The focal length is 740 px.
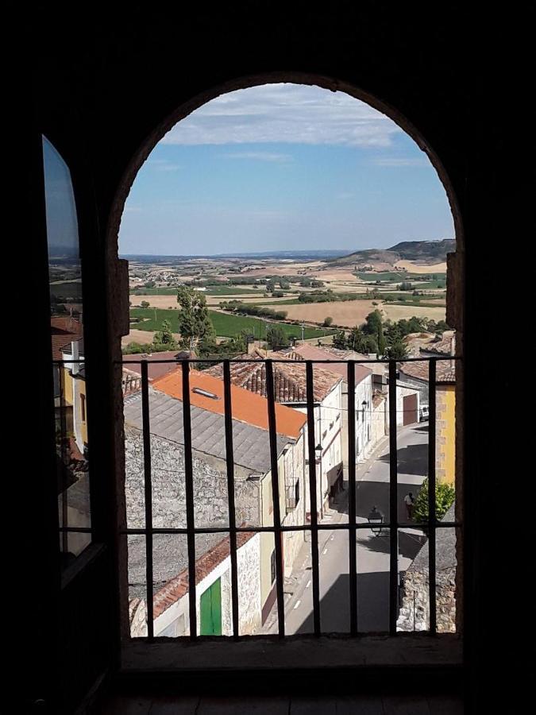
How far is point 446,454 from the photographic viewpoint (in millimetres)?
14484

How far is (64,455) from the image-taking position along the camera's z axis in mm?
2428

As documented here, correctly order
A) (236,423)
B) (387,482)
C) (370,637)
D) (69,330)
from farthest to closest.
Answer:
(387,482) → (236,423) → (370,637) → (69,330)

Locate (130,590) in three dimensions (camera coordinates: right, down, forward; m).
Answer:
(-1.95, 3.30, 10.52)

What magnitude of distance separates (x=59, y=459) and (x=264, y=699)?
1182mm

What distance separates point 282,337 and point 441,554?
2048 cm

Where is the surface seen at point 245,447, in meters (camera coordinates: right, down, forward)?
(-0.29, 1.20, 9.84)

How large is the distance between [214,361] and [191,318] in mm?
23301

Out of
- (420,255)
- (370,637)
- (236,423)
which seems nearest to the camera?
(370,637)

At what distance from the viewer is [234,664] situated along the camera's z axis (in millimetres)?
2785

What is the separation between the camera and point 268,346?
2520 centimetres

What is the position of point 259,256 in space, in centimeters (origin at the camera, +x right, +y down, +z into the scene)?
(-53, -619, 4531)

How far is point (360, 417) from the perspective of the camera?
17875 mm

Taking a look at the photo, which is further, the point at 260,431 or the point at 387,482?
the point at 387,482

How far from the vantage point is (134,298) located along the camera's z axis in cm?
3416

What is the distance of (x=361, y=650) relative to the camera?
9.38 feet

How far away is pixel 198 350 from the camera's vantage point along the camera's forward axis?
80.3ft

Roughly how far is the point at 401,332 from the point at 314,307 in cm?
661

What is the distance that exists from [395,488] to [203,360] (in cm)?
92

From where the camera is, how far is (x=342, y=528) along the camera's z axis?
3.00 meters

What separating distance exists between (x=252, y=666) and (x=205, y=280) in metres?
33.4

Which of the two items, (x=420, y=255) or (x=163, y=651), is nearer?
(x=163, y=651)

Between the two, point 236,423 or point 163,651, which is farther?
point 236,423
